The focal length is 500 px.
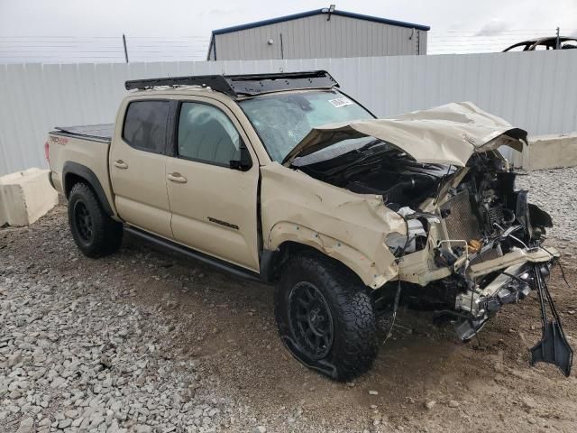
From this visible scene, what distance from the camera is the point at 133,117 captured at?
4879 millimetres

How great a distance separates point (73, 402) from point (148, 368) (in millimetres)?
539

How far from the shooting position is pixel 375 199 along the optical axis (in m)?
2.94

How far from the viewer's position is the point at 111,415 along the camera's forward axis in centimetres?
312

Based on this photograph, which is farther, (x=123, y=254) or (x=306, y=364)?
(x=123, y=254)

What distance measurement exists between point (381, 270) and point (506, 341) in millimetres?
1513

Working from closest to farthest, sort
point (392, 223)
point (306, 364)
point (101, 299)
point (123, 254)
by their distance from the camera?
point (392, 223) < point (306, 364) < point (101, 299) < point (123, 254)

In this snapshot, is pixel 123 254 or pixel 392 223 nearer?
pixel 392 223

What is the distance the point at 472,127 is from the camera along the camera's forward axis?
324cm

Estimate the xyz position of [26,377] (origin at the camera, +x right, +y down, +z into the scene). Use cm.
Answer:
(-186, 114, 353)

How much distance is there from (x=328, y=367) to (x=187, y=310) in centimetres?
164

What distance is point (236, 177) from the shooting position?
12.2ft

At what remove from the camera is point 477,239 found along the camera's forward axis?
3512mm

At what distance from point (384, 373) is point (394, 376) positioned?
0.08 meters

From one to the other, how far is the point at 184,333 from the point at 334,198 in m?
1.84

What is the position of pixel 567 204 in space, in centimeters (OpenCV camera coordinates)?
(389, -17, 693)

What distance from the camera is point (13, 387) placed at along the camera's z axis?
342 cm

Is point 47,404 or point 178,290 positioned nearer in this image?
point 47,404

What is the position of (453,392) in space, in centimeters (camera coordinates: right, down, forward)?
(105, 113, 318)

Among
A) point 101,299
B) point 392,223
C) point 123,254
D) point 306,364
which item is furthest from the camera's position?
point 123,254

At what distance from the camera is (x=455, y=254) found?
10.0ft

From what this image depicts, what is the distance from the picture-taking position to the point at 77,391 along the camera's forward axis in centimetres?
336

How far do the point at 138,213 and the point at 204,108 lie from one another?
137 centimetres
